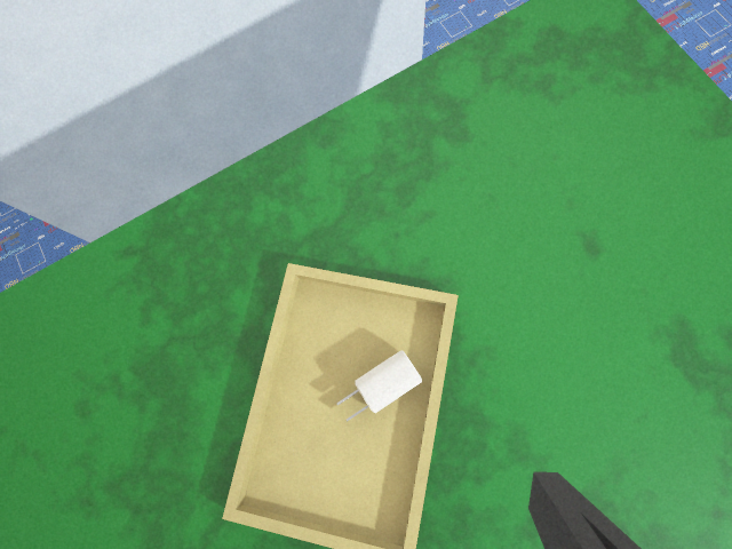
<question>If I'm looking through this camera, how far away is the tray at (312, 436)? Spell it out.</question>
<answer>thirty-three centimetres</answer>
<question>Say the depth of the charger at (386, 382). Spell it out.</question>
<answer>thirty-one centimetres</answer>
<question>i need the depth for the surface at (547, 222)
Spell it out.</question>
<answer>thirty-six centimetres</answer>
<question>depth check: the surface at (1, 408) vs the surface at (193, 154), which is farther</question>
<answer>the surface at (193, 154)</answer>
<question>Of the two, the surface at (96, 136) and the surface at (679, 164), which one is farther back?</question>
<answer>the surface at (96, 136)</answer>
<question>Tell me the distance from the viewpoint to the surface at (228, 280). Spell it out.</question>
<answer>thirty-six centimetres</answer>
